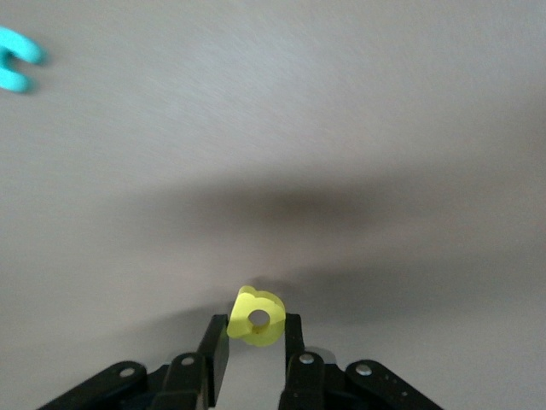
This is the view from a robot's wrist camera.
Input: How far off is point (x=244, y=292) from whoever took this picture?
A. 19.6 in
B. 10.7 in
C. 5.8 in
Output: C.
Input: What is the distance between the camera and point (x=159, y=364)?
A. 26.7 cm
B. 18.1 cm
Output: B.
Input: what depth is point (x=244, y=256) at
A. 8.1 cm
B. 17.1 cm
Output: B.
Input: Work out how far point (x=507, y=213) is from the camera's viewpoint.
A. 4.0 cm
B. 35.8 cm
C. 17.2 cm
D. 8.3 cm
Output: C.
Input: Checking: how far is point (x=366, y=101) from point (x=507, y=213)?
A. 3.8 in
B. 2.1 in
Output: A.
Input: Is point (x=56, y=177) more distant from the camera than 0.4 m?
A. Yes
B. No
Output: B.
